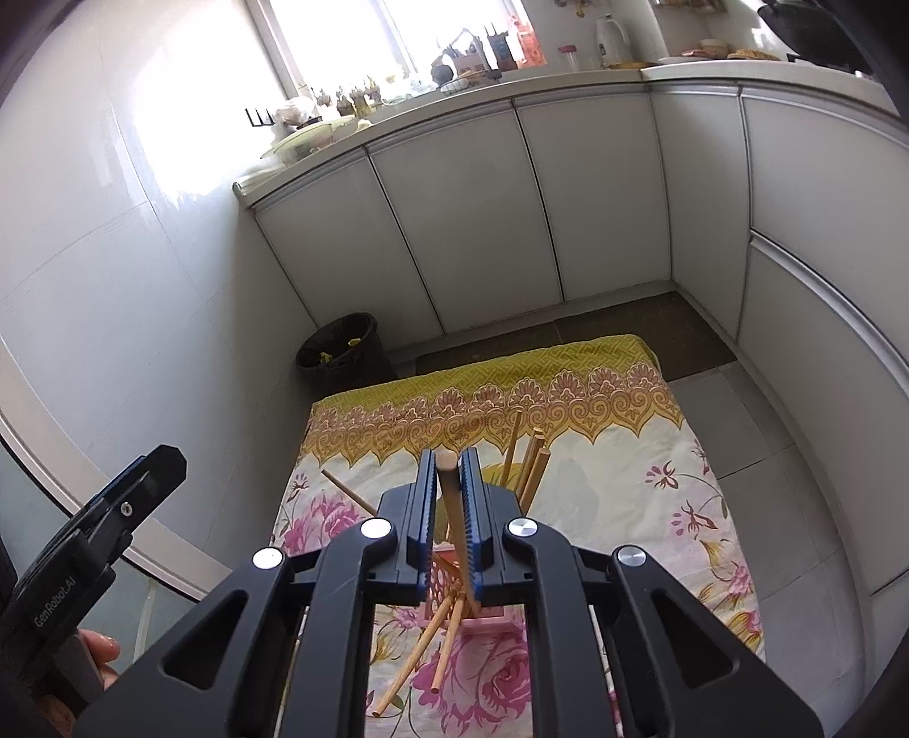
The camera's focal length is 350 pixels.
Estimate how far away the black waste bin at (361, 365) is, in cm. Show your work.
Physical size ≈ 22.9 cm
Edge pixels: (301, 372), (381, 343)
Apparent size = √((381 − 301)² + (372 − 343)²) = 85 px
Depth = focal length × physical size / apparent size = 350 × 22.9 / 85 = 94.3 cm
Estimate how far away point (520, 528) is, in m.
0.077
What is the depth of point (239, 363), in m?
0.742
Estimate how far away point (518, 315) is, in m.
1.104
